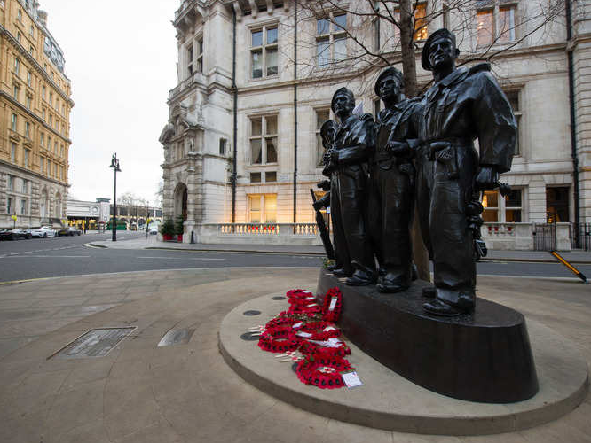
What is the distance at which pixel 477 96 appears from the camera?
221 centimetres

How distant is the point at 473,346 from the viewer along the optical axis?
1890mm

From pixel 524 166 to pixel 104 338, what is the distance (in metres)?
19.6

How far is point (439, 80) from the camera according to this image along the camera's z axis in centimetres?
261

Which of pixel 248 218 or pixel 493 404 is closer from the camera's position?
pixel 493 404

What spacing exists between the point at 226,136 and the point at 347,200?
1990 cm

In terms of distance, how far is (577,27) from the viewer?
14589 mm

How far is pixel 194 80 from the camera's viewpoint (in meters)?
20.6

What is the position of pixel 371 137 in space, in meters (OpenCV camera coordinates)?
(0.90, -0.99, 3.38)

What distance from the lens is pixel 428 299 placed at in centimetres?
264

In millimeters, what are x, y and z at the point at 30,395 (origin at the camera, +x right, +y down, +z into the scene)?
(-2007, 1321, 2218)

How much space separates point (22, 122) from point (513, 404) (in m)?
54.3

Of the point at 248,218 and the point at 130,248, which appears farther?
the point at 248,218

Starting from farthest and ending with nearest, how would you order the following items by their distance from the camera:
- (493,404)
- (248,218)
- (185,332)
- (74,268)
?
(248,218) → (74,268) → (185,332) → (493,404)

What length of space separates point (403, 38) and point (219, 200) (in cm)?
1722

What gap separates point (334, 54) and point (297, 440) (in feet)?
71.9

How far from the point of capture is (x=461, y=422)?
170cm

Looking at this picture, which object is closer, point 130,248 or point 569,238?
point 569,238

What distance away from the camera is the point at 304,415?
1919 millimetres

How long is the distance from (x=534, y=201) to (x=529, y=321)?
15.8 metres

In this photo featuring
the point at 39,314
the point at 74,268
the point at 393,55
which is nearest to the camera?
the point at 39,314

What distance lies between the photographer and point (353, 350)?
277 centimetres

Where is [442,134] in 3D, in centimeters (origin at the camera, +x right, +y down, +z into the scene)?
(122, -72, 235)
